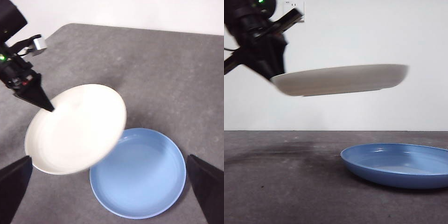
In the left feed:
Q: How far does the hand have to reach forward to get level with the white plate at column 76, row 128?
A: The white plate at column 76, row 128 is 27.2 cm ahead.
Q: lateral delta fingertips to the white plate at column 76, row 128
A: Estimate: 6.5 cm to the left.
